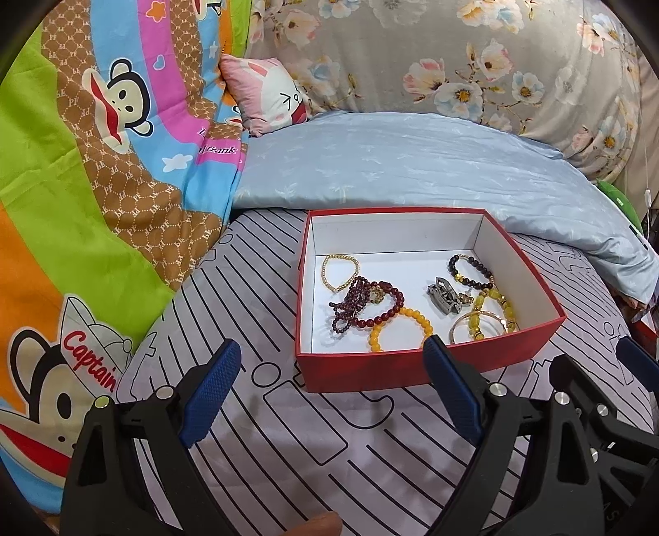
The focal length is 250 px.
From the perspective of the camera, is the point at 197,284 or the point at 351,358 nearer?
the point at 351,358

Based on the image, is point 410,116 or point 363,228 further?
point 410,116

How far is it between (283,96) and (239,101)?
0.558ft

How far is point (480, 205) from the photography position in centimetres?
34.4

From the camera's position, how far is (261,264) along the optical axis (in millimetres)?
315

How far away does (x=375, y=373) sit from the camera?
0.17 m

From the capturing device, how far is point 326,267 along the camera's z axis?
1.001 feet

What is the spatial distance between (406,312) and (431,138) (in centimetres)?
67.5

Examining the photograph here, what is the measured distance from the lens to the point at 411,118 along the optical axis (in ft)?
2.83

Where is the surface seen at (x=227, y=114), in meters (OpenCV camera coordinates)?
(-0.314, -0.470, 0.630)

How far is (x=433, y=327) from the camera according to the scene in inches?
9.05

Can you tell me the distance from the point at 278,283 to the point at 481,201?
1.123 feet

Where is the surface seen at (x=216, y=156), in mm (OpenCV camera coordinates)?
(-241, -237, 466)

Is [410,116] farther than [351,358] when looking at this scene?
Yes

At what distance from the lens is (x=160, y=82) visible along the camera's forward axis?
0.34 metres

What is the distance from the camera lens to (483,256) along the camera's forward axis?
0.29 meters

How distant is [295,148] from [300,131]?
0.22m

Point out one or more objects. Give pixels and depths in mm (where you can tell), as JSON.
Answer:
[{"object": "orange bead bracelet", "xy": [402, 330]}, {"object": "thin gold bracelet", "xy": [339, 272]}, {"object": "metal clip", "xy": [445, 295], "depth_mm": 247}, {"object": "red box", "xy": [412, 373], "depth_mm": 169}, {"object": "light blue quilt", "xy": [412, 165], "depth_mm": 477}, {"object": "cartoon monkey blanket", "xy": [82, 206]}]
